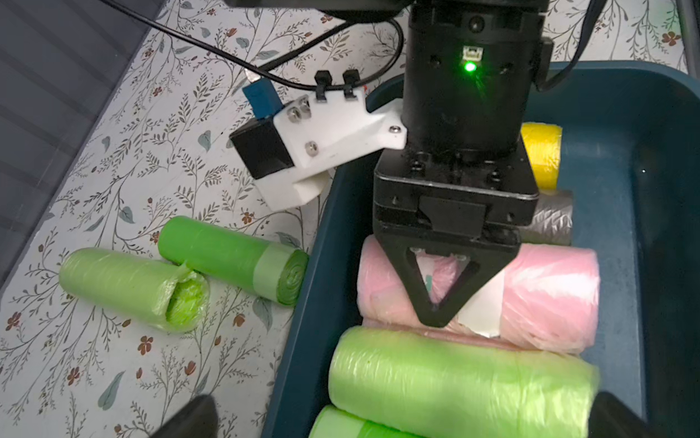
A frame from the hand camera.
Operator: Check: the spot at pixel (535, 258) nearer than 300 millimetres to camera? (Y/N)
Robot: Y
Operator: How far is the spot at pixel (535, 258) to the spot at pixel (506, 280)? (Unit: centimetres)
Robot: Somewhere around 1.9 centimetres.
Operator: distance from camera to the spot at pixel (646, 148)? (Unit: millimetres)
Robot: Roughly 255 millimetres.
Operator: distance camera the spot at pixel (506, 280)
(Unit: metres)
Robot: The spot at pixel (506, 280) sits about 0.192 metres away.
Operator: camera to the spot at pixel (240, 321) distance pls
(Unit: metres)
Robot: The camera is 0.357 metres from the spot at pixel (240, 321).
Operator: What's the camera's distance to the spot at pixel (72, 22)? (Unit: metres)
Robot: I'd say 0.567 metres.
